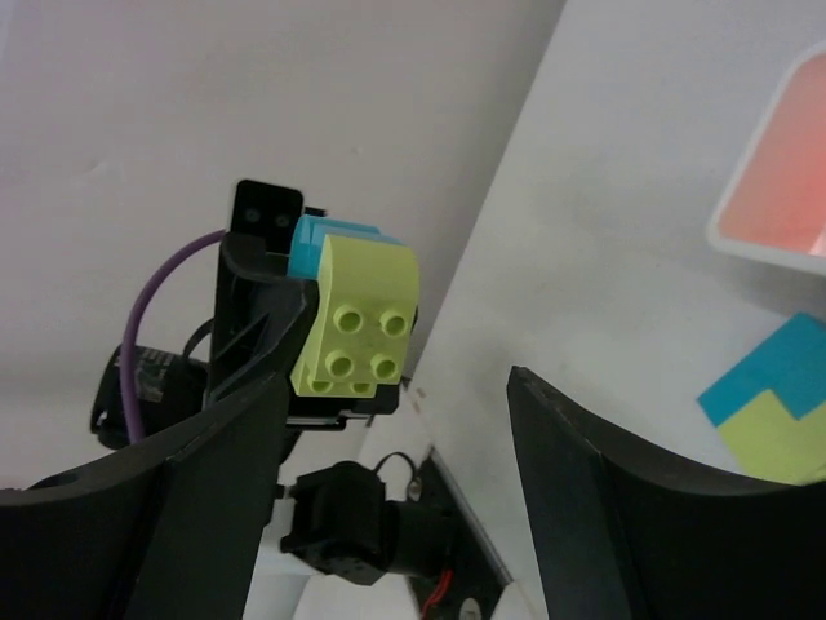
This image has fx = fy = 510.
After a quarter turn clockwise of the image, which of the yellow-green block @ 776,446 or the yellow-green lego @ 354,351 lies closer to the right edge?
the yellow-green lego
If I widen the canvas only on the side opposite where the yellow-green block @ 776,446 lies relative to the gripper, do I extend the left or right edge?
left
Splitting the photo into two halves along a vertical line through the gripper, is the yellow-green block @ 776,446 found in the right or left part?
right
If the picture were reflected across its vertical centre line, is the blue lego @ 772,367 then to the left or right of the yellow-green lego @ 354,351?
left
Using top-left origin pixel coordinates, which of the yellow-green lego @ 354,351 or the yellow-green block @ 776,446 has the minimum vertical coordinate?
the yellow-green lego
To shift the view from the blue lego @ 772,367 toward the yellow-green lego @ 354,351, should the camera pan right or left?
left
